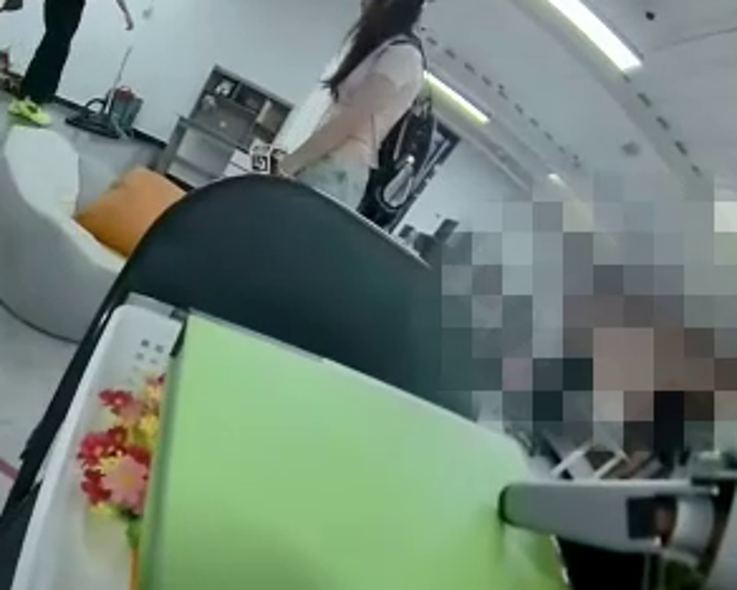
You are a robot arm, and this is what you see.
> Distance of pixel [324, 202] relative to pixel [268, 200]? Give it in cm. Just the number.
6.1
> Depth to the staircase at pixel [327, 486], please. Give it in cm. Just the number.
Not found
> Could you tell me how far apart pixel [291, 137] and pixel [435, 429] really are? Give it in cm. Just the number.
438.5
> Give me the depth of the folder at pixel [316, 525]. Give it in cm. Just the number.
9.8
